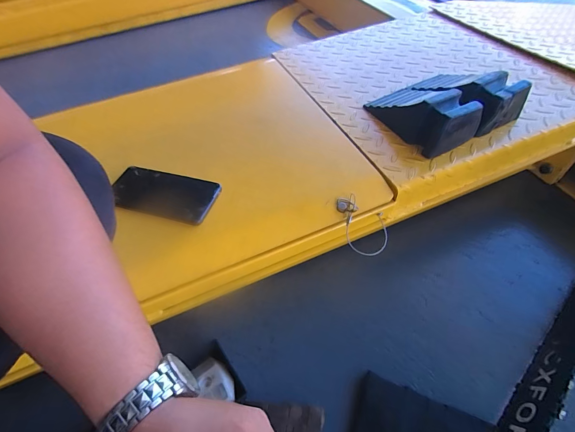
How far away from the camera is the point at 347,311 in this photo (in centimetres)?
53.7

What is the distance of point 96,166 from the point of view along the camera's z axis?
14.09 inches

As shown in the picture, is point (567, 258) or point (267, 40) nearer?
point (567, 258)

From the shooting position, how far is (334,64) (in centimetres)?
66.8

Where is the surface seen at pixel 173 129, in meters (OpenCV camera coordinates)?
(-0.209, -0.158, 0.565)

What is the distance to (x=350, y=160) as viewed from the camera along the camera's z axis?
0.48 m

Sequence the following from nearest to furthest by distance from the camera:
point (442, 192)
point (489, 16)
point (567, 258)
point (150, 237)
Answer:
point (150, 237), point (442, 192), point (567, 258), point (489, 16)

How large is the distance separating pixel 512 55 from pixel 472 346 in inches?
22.63

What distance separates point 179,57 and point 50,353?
1324mm

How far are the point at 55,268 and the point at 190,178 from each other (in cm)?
26.7

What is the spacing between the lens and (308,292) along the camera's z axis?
22.00 inches

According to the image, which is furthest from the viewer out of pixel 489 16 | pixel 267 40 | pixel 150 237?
pixel 267 40

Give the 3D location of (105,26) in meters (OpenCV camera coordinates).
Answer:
(-0.799, -0.829, 1.359)

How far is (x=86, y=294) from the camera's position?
0.721 feet

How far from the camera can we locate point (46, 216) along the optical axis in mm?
228

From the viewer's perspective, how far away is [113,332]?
0.21m

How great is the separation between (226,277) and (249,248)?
0.05m

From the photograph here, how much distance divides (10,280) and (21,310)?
0.069 ft

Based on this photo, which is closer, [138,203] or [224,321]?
[138,203]

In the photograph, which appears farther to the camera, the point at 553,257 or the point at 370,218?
the point at 553,257

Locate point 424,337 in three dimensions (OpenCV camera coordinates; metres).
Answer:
(0.217, 0.193, 0.493)

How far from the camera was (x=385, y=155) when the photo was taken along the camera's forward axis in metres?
0.48

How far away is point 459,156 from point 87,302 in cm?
49.8
